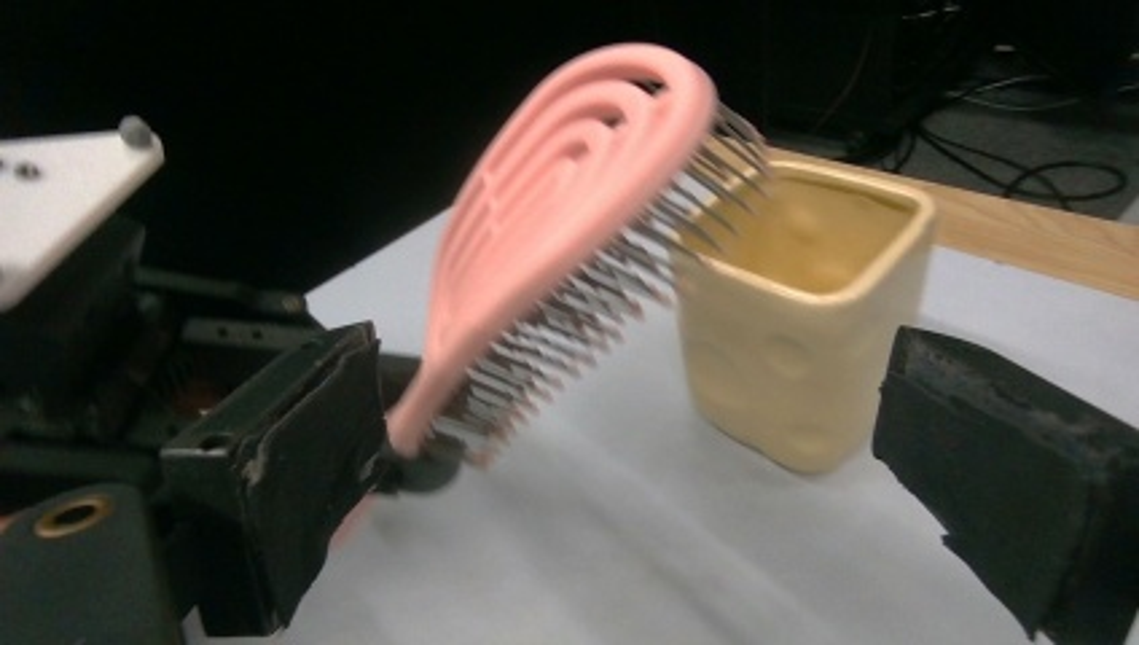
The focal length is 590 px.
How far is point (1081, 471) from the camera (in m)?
0.059
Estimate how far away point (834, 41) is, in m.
1.411
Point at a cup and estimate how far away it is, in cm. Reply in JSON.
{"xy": [807, 310], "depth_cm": 19.9}
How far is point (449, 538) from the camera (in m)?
0.288
